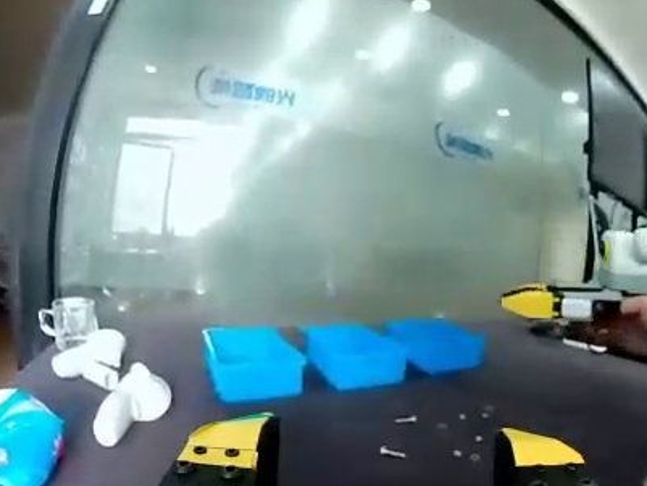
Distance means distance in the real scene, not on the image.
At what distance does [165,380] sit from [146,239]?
1.135 feet

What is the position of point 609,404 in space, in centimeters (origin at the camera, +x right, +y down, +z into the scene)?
(40.1, 22.7, 32.0)

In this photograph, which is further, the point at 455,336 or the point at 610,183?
the point at 610,183

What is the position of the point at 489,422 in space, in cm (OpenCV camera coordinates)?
(19.1, 21.3, 33.0)

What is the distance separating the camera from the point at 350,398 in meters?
0.409

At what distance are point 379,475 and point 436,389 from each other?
219 mm

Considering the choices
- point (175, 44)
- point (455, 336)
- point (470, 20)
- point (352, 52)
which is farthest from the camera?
point (470, 20)

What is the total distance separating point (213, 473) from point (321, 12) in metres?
0.951

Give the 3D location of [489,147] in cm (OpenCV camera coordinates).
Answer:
(51.6, -31.9, 97.6)

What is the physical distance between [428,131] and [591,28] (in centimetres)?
167.3

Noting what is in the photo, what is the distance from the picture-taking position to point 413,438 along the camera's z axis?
0.307 meters

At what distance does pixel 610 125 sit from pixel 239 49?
0.986m

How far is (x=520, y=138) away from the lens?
3.384ft

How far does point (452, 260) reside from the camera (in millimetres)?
938

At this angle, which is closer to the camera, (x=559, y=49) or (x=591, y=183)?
(x=591, y=183)

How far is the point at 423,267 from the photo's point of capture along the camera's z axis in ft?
2.951

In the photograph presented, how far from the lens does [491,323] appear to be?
0.875 m

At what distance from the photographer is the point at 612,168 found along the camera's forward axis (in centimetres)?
66.6

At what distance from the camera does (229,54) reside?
2.257 feet

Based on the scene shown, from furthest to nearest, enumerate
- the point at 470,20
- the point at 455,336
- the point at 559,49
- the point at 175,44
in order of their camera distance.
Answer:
the point at 559,49 → the point at 470,20 → the point at 175,44 → the point at 455,336

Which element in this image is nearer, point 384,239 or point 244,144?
point 244,144

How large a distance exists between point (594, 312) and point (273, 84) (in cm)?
75.2

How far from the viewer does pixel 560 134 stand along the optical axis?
3.707 ft
